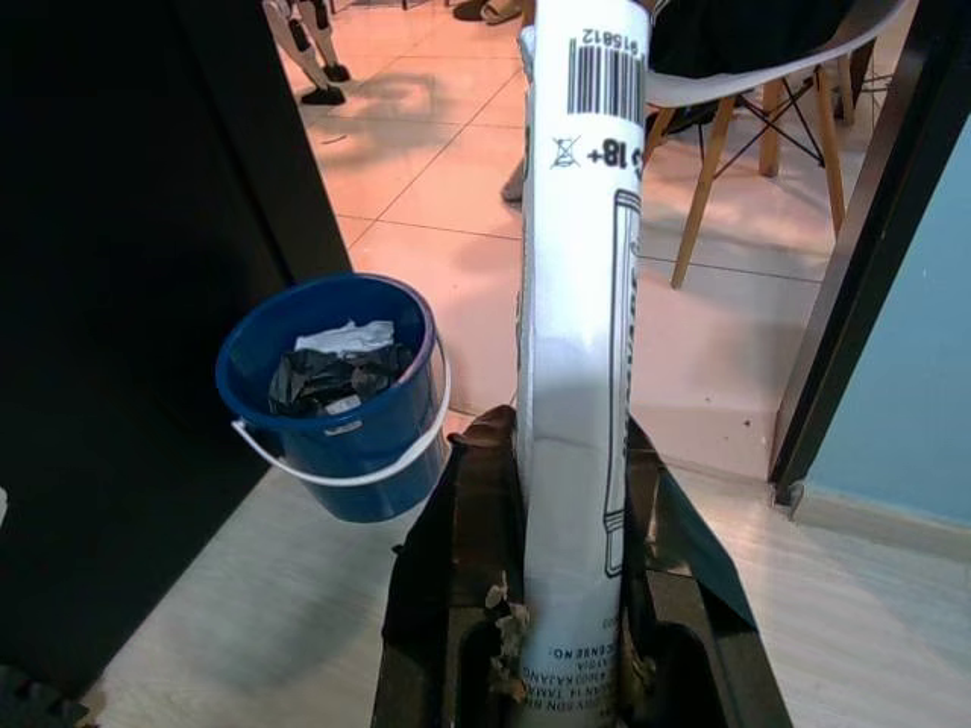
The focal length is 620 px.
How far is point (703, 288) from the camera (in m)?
1.212
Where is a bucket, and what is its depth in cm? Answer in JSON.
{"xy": [369, 461], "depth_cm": 79.4}
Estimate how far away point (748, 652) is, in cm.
6.2
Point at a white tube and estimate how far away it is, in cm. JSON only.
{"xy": [581, 203], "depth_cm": 6.7}
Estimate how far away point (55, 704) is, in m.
0.734
